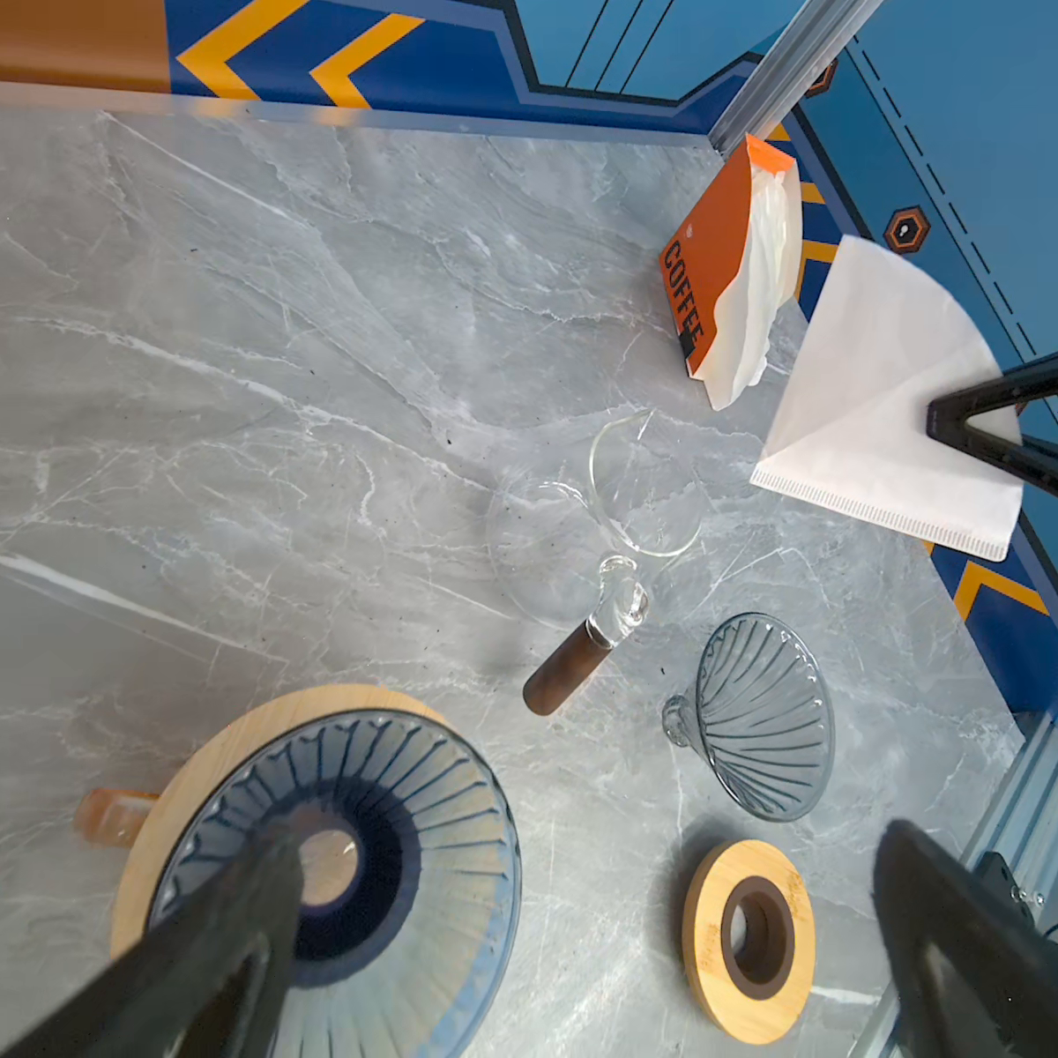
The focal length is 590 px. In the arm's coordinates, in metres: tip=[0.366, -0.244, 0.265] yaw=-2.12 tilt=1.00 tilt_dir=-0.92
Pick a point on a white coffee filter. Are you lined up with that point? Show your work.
White coffee filter: pixel (861, 384)
Spot straight below the gripper: (376, 833)
Error right in the image ≈ 0.160 m
Error up in the image ≈ 0.167 m
Image right, in the arm's axes = (cos(yaw), sin(yaw)) = (cos(-2.12), sin(-2.12)) = (-0.522, -0.853)
Image up, in the arm's axes = (-sin(yaw), cos(yaw)) = (0.853, -0.522)
Move = error right × image right + error up × image up = 0.160 × (-0.522, -0.853) + 0.167 × (0.853, -0.522) = (0.059, -0.224) m
Target = tip + move = (0.366, -0.244) + (0.059, -0.224) = (0.425, -0.468) m
Distance to move = √(0.059² + (-0.224)²) = 0.232 m
Lined up (within 0.02 m)? 0.232 ≥ 0.02, so no
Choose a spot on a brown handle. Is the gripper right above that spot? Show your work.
Brown handle: pixel (563, 673)
Spot straight below the gripper: (376, 833)
Error right in the image ≈ 0.094 m
Error up in the image ≈ 0.069 m
Image right, in the arm's axes = (cos(yaw), sin(yaw)) = (cos(-2.12), sin(-2.12)) = (-0.522, -0.853)
Image up, in the arm's axes = (-sin(yaw), cos(yaw)) = (0.853, -0.522)
Move = error right × image right + error up × image up = 0.094 × (-0.522, -0.853) + 0.069 × (0.853, -0.522) = (0.010, -0.116) m
Target = tip + move = (0.366, -0.244) + (0.010, -0.116) = (0.376, -0.360) m
Distance to move = √(0.010² + (-0.116)²) = 0.116 m
Lined up (within 0.02 m)? 0.116 ≥ 0.02, so no
